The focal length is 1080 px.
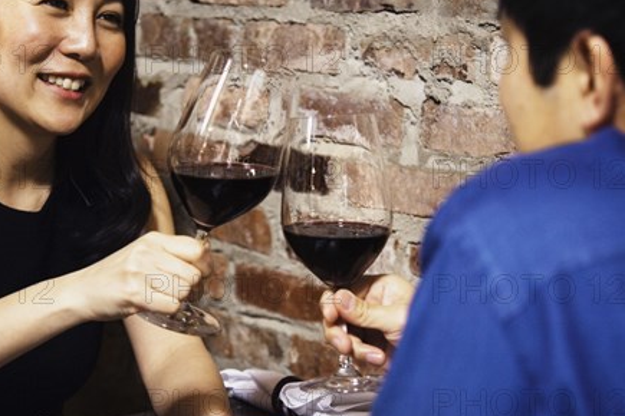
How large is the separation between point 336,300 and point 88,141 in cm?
78

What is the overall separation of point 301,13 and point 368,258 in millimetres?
613

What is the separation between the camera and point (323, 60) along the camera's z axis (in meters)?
1.56

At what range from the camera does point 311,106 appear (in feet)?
5.23

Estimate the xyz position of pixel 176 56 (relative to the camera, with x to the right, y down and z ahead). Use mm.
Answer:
(-229, -254, 1809)

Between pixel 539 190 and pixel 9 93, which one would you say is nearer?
pixel 539 190

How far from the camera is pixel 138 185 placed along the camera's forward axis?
172 cm

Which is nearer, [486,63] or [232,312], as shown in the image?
[486,63]

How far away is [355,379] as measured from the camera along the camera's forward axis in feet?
3.65

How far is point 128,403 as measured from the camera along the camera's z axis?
6.54ft

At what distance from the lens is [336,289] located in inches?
44.0

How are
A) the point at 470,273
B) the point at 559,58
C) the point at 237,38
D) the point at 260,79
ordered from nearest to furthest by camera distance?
the point at 470,273 → the point at 559,58 → the point at 260,79 → the point at 237,38

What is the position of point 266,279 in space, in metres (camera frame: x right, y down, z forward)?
(-0.07, 0.11, 1.71)

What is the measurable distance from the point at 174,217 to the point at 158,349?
399mm

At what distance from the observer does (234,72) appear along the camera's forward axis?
1.15 metres

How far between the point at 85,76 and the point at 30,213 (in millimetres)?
249

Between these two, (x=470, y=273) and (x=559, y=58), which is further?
(x=559, y=58)

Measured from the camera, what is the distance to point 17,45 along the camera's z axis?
147 cm

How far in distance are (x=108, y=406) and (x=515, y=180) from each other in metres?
1.52

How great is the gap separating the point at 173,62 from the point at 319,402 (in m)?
0.81

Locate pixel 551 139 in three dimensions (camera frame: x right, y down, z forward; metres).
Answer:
(0.16, -0.05, 0.74)

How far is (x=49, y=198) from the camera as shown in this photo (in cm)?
168

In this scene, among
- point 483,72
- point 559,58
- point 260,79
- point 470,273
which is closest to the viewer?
point 470,273
